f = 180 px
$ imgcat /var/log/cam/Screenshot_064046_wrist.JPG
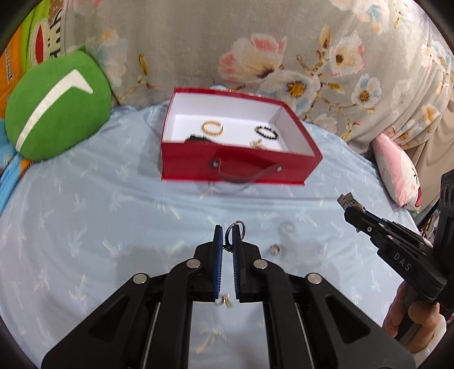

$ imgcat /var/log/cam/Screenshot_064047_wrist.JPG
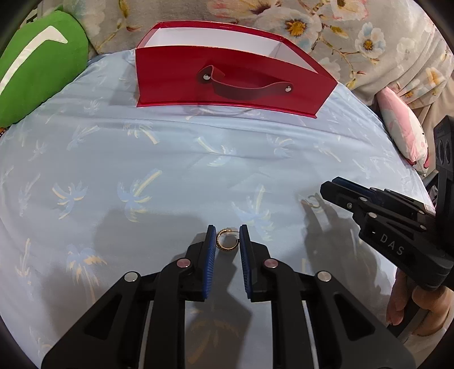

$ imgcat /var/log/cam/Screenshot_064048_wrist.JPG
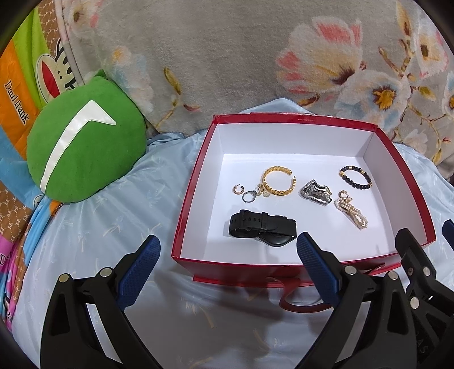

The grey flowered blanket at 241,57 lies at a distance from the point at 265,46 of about 51 mm.
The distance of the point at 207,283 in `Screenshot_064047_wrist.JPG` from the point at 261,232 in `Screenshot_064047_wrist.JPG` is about 83 mm.
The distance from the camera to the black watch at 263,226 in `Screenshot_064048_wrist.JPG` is 224 mm.
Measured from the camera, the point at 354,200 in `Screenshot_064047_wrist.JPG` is 117 mm away.
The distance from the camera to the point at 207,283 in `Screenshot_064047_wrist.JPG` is 69 mm.
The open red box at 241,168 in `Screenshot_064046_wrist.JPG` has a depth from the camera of 328 mm.
